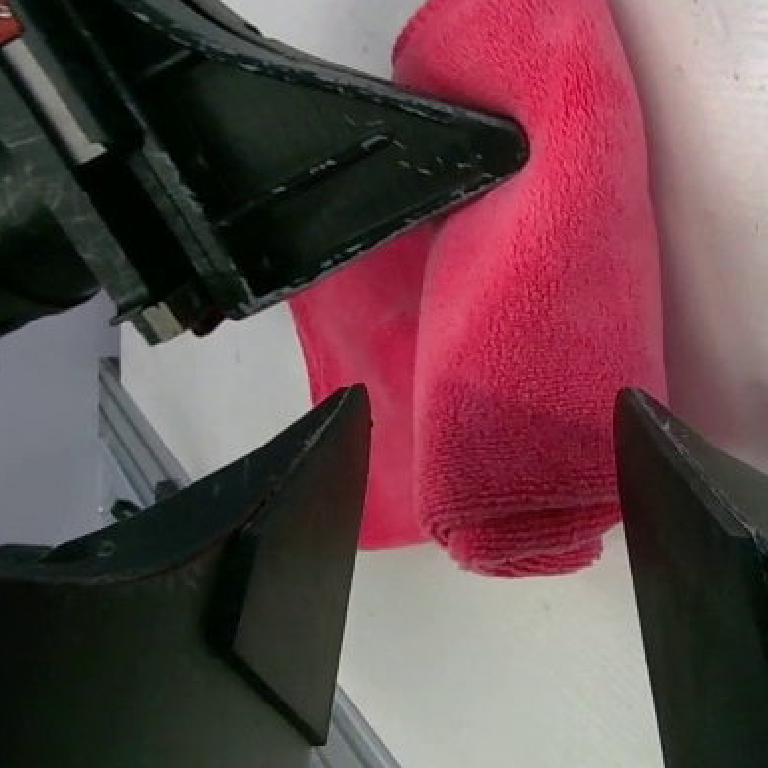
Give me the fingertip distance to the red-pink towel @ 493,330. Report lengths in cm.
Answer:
2.7 cm
